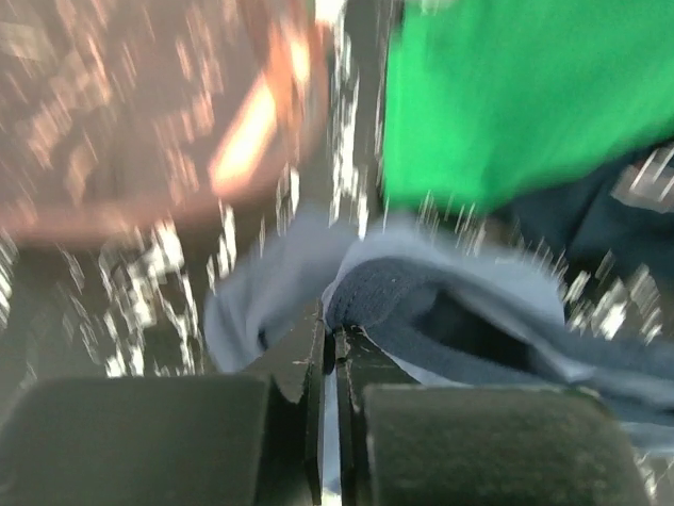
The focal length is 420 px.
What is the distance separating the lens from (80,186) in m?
0.360

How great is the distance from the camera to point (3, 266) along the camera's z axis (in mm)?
327

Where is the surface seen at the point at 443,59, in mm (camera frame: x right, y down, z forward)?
(115, -210, 448)

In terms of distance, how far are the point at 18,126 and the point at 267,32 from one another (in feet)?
0.807

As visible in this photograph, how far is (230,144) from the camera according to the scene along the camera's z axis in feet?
1.302

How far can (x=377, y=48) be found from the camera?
18.67 inches

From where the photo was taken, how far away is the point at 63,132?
0.375 meters

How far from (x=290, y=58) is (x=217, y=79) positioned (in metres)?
0.077

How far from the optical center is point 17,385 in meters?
0.299

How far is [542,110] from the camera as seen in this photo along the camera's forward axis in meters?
0.340

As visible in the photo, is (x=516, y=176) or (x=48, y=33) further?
(x=48, y=33)

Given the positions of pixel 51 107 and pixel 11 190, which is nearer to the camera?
pixel 11 190

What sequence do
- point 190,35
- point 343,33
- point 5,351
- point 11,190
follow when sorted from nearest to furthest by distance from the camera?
1. point 5,351
2. point 11,190
3. point 190,35
4. point 343,33

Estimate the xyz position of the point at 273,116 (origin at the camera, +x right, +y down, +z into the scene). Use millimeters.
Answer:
(-64, -135, 413)

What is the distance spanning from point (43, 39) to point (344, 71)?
0.984 feet

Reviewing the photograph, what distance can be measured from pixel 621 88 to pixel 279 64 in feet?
0.983

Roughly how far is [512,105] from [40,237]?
0.422m

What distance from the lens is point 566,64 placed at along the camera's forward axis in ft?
1.052

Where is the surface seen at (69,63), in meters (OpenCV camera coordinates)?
(-0.259, -0.184, 0.401)

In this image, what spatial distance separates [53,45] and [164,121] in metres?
0.138

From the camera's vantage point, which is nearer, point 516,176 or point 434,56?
point 516,176

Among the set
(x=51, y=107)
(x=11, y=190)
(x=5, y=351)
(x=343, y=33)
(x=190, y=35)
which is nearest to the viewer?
(x=5, y=351)

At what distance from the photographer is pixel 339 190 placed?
40.0 cm
